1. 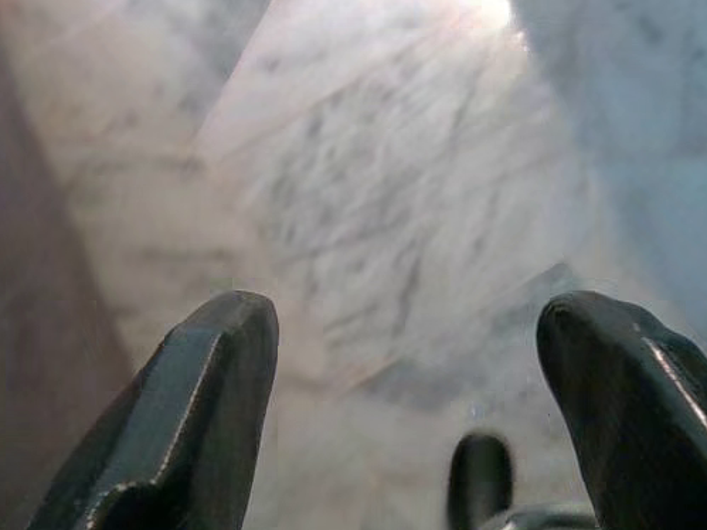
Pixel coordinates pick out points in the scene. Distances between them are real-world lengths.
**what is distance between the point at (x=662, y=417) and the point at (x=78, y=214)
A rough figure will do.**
32 in

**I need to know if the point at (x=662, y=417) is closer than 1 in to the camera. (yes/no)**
no

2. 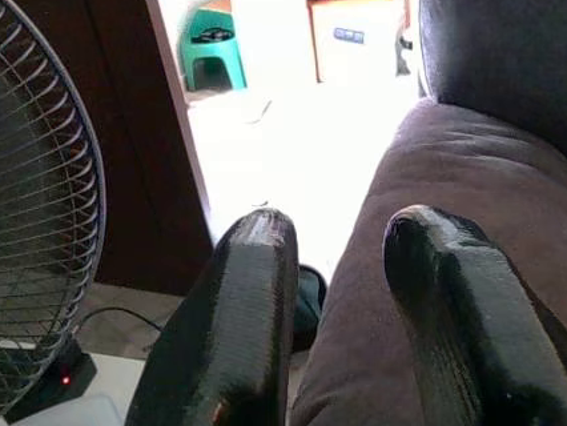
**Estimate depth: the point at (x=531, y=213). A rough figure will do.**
20 in

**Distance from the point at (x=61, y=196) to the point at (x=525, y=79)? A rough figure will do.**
23 in

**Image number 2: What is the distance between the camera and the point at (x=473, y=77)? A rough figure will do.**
29 in

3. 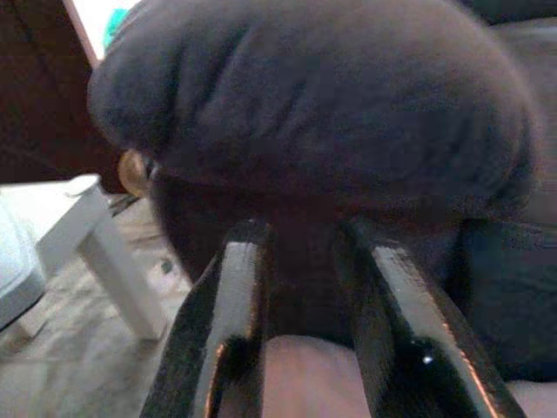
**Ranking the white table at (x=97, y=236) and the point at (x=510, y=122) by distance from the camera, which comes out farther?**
the white table at (x=97, y=236)

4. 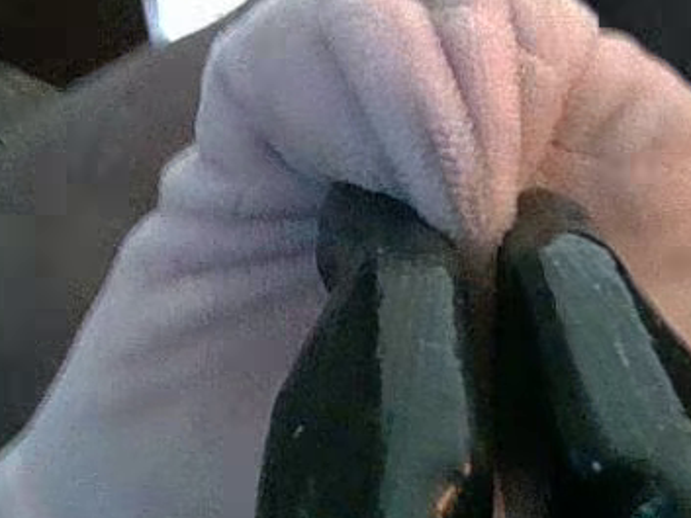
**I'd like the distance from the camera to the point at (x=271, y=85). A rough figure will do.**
4 in

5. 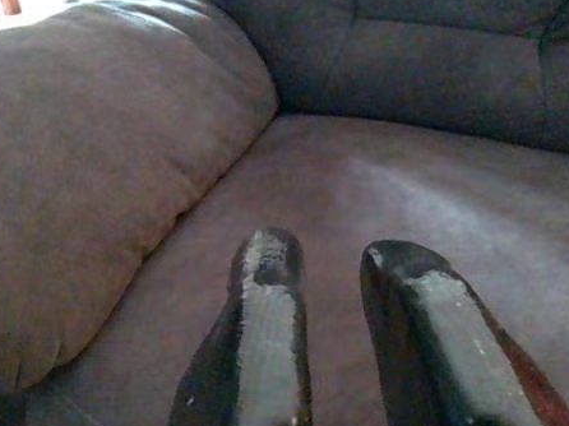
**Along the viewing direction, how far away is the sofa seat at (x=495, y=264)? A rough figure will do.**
18 in

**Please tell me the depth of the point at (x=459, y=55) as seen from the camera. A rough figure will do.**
26 in

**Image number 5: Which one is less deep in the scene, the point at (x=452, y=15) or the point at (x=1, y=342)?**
the point at (x=1, y=342)

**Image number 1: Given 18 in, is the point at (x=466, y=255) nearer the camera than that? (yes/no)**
no

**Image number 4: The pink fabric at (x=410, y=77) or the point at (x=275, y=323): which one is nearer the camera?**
the pink fabric at (x=410, y=77)

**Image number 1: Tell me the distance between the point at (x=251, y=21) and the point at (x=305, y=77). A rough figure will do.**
4 in

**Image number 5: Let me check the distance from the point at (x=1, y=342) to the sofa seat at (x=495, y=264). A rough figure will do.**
15 in

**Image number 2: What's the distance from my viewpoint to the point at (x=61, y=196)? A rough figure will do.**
15 in

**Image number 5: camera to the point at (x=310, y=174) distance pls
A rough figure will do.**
22 in

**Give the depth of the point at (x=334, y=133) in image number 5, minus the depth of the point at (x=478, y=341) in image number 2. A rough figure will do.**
23 in

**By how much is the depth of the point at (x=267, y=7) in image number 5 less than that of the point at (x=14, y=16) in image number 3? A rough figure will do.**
7 in

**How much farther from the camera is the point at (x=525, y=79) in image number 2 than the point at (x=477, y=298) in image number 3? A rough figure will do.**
17 in

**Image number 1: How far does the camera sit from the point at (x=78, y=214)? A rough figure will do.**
30 in

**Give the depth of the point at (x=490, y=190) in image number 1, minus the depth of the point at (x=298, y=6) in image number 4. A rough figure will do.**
23 in

